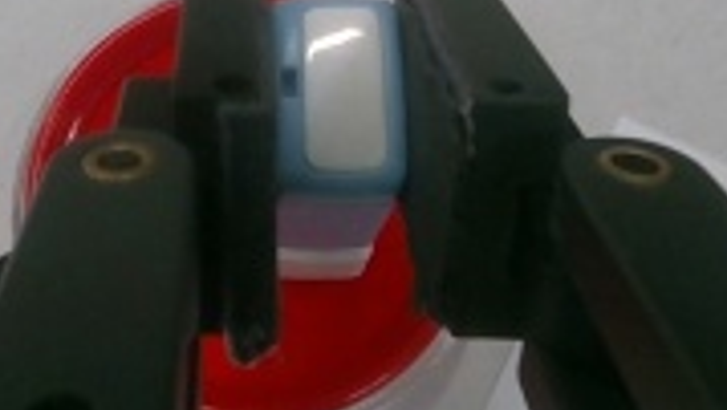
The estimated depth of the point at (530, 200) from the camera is 9.0 centimeters.
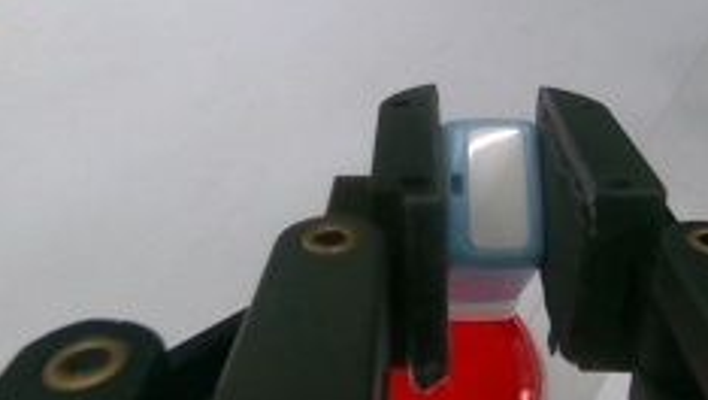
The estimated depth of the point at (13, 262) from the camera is 24.2 centimeters.
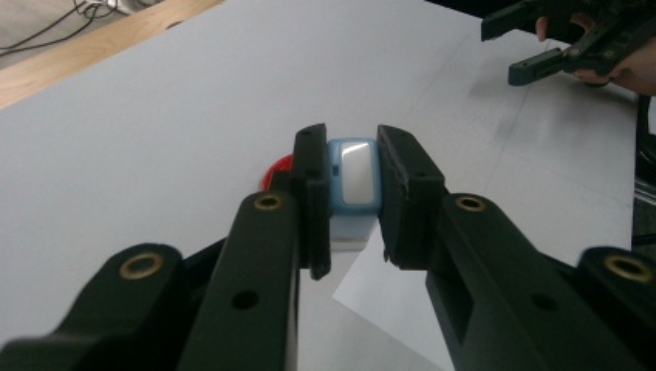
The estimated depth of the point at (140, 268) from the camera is 6.3 centimeters.
